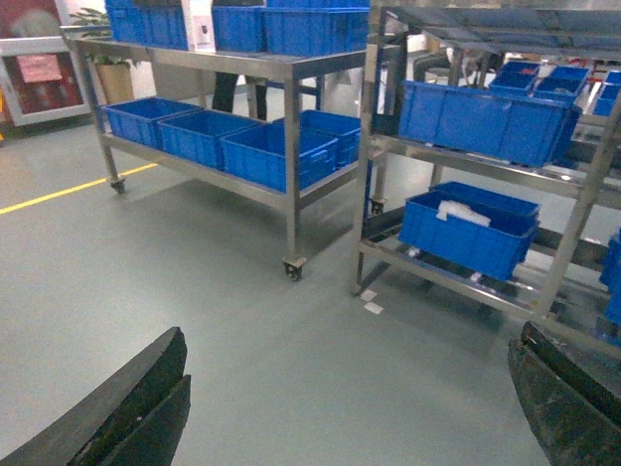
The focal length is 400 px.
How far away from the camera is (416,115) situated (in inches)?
50.10

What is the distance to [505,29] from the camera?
1.189 m

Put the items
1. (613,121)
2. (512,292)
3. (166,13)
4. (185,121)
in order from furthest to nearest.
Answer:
(185,121)
(166,13)
(512,292)
(613,121)

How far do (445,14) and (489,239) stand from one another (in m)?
0.701

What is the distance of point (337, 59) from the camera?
1520mm

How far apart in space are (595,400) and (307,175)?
5.260ft

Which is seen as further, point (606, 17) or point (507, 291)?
point (507, 291)

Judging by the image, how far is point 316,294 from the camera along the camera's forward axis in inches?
66.47

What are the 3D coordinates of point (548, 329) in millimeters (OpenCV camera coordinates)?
(711, 289, 1173)

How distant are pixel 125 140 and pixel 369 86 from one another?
157.5 cm

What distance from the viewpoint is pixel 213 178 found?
1.843 meters

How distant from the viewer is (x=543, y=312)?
1167mm

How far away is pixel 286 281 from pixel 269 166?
1.657 ft

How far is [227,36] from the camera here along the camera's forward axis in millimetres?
1754

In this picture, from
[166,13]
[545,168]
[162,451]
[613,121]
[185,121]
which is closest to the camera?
[162,451]

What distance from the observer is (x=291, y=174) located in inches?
59.75

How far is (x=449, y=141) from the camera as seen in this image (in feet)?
4.027

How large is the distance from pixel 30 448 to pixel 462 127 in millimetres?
1283

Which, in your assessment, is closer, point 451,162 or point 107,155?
point 451,162

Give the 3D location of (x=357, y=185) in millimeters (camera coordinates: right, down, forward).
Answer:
(166, -169, 1437)

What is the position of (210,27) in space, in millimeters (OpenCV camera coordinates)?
(-422, -867, 1710)

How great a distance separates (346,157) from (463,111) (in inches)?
29.81

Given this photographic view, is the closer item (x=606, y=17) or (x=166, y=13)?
(x=606, y=17)
